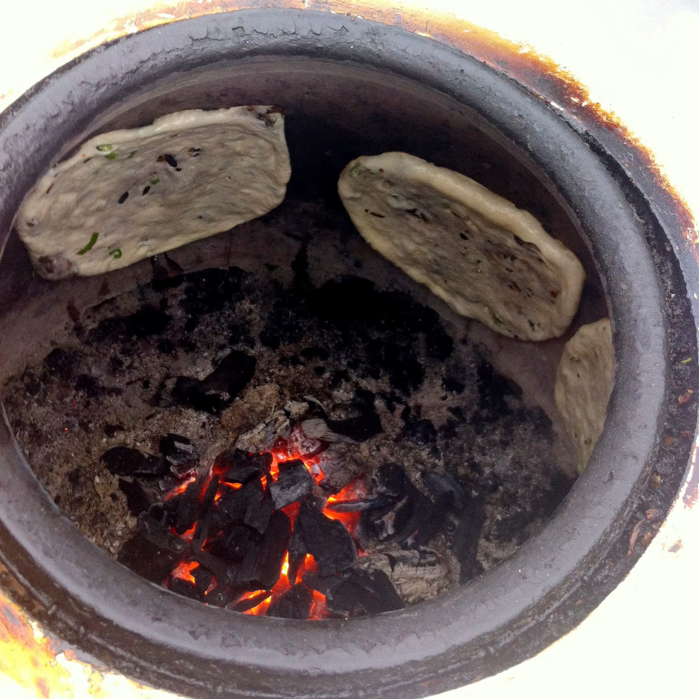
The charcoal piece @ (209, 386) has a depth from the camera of 87.0 cm.
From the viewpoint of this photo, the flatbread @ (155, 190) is 74.2 cm away.
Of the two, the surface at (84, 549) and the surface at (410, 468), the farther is the surface at (410, 468).
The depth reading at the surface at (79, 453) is 80.2 cm.
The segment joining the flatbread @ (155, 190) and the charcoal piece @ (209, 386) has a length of 21.4 cm.
